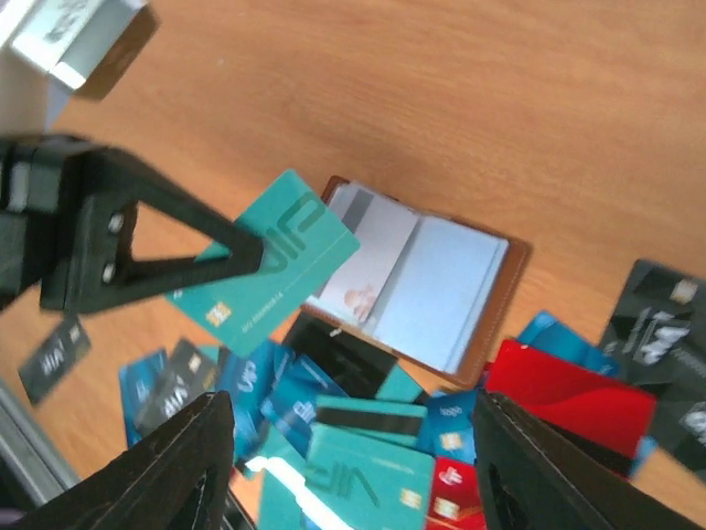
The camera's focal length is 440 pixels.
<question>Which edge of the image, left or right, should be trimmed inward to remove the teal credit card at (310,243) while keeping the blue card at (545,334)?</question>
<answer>left</answer>
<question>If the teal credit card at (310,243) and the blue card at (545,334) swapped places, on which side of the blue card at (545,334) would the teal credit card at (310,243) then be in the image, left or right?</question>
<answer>right</answer>
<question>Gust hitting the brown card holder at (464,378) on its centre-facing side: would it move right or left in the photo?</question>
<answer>right</answer>
